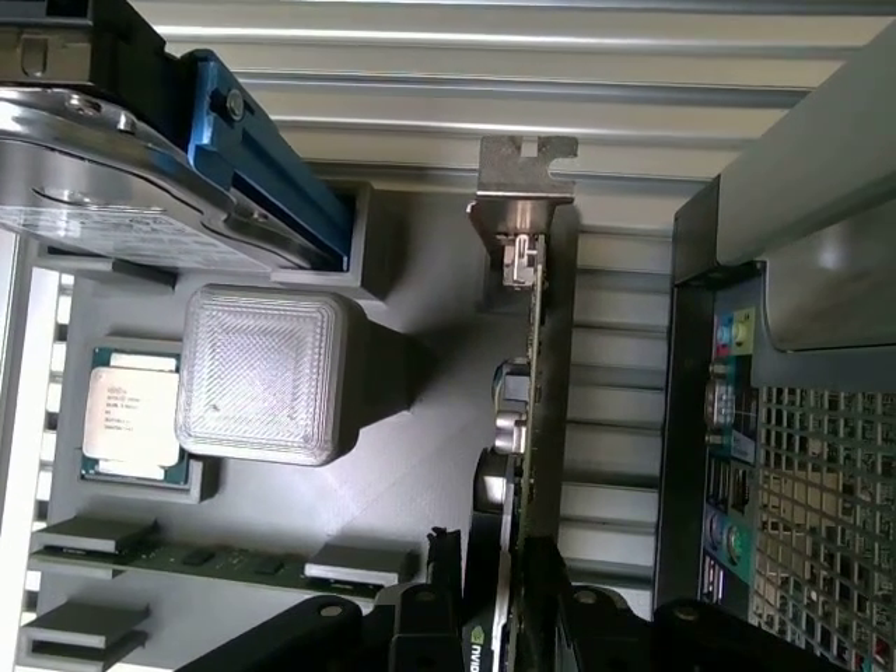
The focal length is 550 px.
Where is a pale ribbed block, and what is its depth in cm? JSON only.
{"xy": [268, 370], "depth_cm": 8.8}
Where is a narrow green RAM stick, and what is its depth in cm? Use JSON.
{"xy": [212, 564], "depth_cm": 21.6}
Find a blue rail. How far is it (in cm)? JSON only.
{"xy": [268, 156], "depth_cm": 12.5}
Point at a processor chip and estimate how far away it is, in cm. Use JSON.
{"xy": [133, 412], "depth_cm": 22.4}
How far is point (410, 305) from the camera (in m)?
0.230
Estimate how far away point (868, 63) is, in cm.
10.6
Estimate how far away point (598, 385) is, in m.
0.226
